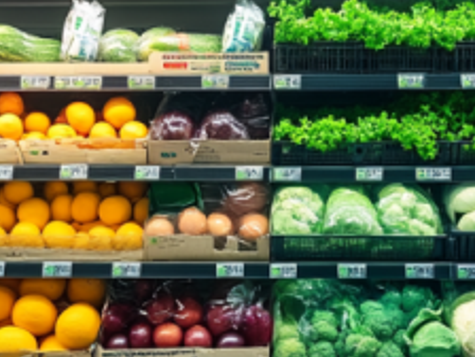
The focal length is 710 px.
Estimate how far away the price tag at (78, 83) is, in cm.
292.8
